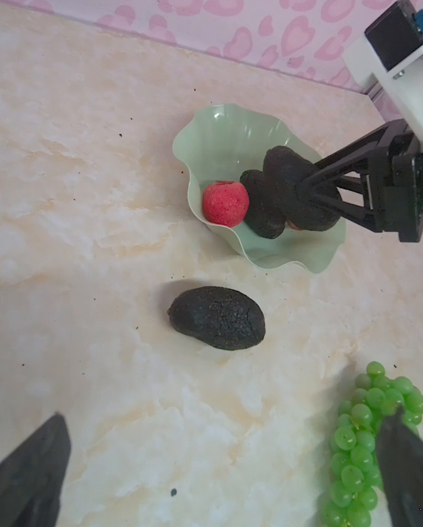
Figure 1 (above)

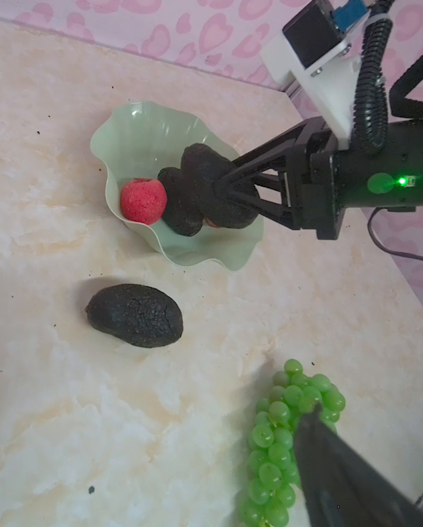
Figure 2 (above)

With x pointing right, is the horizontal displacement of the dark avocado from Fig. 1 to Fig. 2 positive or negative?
Negative

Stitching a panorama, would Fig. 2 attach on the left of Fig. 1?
No

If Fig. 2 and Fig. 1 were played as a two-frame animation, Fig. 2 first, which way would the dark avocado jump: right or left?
Right

